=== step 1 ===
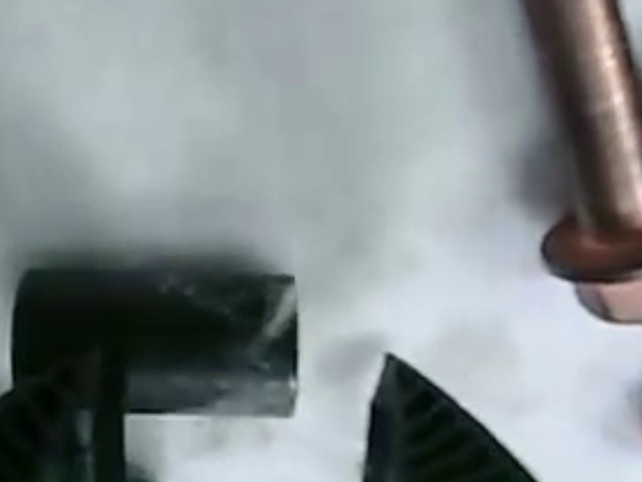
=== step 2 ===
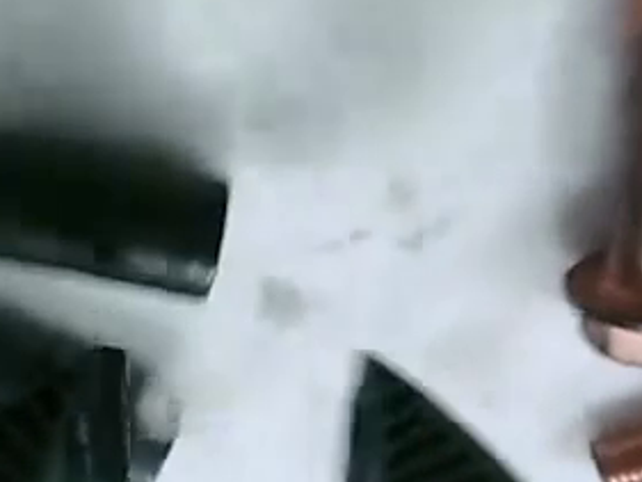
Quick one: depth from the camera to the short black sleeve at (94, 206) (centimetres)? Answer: 12.7 cm.
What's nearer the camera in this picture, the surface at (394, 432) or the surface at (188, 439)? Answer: The surface at (394, 432).
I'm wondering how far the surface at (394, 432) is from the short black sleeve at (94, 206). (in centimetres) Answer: 4.6 cm.
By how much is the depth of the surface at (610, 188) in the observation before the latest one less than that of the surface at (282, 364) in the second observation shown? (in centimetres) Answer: 3.5 cm.
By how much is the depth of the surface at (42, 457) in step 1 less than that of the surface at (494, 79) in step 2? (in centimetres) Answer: 2.7 cm.
